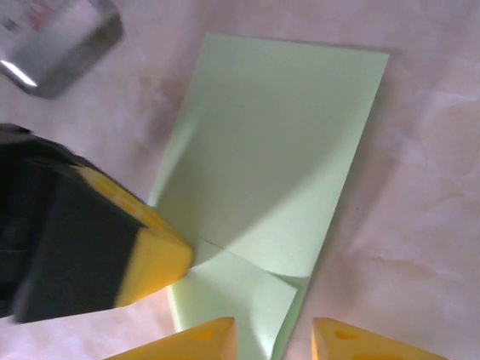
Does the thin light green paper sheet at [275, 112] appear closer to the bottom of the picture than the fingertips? no
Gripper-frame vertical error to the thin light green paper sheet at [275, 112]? 1.8 inches up
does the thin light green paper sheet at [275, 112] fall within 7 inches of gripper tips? yes
